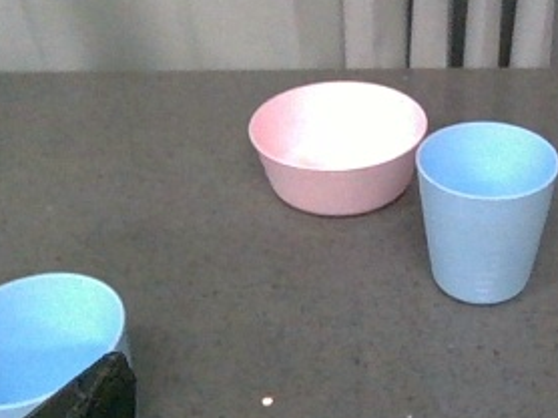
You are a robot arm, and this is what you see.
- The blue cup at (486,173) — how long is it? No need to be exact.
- Roughly 4 inches.
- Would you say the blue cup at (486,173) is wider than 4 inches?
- No.
